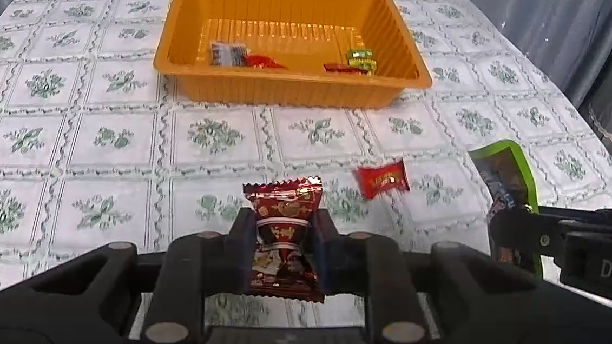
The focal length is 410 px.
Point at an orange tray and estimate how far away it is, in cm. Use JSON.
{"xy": [296, 93], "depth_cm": 40.8}
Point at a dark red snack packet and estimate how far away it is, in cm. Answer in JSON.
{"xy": [284, 236], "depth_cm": 14.8}
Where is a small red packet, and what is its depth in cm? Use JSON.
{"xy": [381, 179], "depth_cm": 35.2}
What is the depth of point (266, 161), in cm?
37.1
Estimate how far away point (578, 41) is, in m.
1.15
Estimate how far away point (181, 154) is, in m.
0.37
